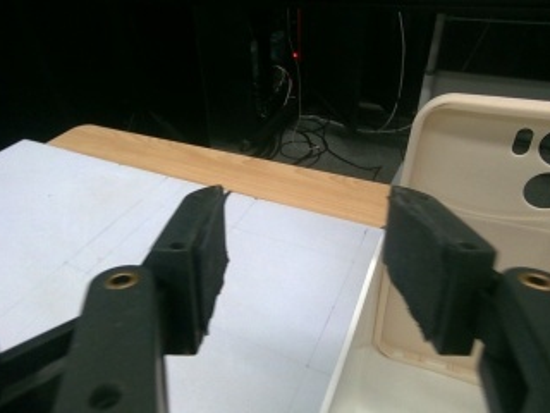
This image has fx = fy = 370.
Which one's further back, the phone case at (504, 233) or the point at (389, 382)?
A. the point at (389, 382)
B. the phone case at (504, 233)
A.
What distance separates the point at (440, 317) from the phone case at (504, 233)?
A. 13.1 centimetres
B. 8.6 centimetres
A.
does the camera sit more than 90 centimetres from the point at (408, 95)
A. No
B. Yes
B.
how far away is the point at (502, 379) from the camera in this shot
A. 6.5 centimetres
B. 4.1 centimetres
A.
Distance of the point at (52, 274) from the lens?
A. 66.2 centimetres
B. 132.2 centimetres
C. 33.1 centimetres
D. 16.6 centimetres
C.
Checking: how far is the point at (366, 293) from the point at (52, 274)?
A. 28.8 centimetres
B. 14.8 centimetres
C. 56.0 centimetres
A.
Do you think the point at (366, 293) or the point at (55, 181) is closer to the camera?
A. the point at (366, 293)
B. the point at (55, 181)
A.
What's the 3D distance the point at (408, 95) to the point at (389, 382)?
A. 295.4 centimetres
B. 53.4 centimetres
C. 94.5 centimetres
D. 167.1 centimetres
D.
